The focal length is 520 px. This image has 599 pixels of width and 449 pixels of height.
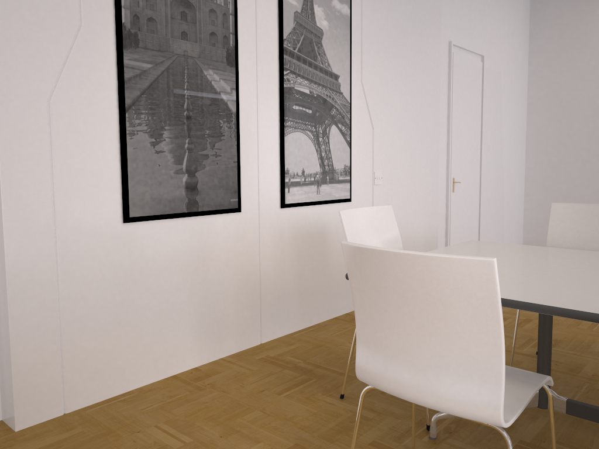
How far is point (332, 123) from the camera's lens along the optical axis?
3791 millimetres

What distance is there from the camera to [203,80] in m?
2.92

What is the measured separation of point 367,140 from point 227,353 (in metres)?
2.01

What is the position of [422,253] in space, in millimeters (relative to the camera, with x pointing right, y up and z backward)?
(322, -104, -1355)

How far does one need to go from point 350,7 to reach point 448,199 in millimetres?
2520

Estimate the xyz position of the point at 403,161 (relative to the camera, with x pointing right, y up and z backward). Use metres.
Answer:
(0.92, 0.46, -4.59)

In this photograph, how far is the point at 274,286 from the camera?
3.45m

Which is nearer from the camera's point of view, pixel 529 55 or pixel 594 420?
pixel 594 420

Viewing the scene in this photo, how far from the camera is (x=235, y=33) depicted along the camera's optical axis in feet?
10.1

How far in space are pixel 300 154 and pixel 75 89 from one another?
157 cm

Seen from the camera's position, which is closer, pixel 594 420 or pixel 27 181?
pixel 594 420

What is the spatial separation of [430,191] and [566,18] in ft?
12.5

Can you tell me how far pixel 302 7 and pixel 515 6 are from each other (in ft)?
14.8

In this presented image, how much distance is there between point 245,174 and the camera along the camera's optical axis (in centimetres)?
321

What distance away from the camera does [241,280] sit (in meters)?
3.23

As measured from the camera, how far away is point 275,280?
3459mm

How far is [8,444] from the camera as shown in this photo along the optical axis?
218 centimetres

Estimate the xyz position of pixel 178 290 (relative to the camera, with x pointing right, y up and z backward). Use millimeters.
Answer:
(-672, -427, -2886)

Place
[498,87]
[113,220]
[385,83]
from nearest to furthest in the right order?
1. [113,220]
2. [385,83]
3. [498,87]

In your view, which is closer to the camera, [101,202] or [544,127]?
[101,202]

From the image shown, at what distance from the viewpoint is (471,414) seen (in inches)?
55.3

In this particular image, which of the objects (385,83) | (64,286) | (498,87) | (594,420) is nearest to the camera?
(594,420)

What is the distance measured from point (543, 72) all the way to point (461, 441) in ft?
20.8
